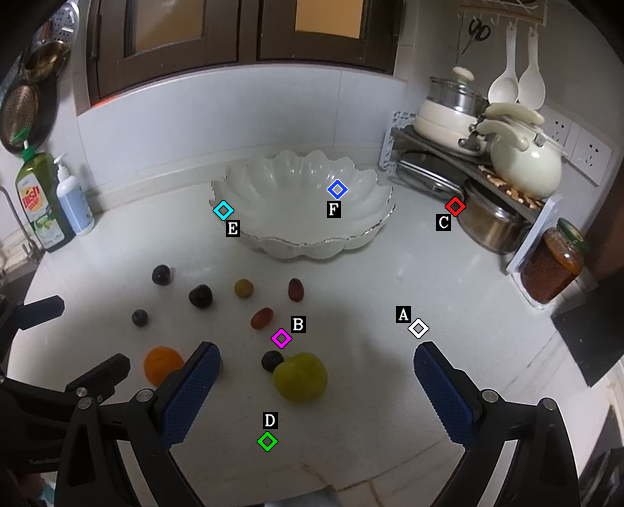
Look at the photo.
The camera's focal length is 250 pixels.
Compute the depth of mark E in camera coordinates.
34.1 centimeters

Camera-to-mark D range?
17.0 centimeters

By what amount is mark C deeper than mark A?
23.7 centimeters

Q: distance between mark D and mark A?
21.1 centimeters

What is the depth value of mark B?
25.1 centimeters

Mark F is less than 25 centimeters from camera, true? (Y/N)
N

